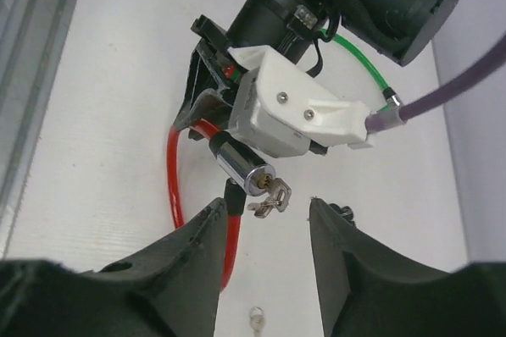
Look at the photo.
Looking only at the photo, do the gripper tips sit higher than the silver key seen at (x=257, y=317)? yes
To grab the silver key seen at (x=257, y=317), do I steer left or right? left
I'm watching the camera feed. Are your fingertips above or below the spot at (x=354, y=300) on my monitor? above
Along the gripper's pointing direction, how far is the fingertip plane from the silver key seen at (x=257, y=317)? 3.7 cm
